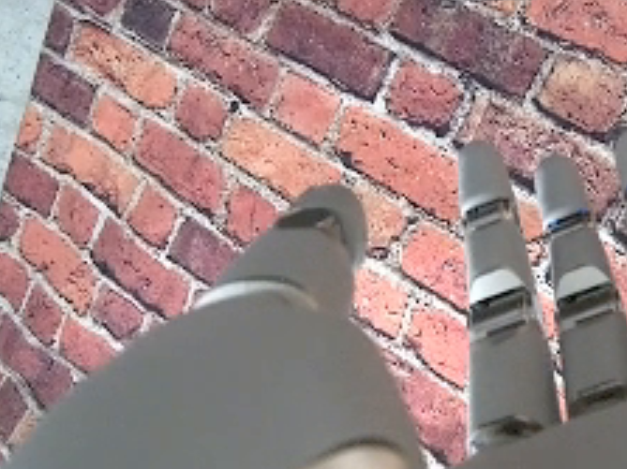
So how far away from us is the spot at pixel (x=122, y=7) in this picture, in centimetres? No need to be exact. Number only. 99
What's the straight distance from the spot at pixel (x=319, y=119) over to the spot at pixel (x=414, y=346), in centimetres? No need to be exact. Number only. 27
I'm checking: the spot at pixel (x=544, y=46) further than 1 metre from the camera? No.
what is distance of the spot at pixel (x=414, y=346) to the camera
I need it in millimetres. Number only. 658
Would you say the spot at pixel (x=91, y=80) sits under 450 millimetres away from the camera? No.
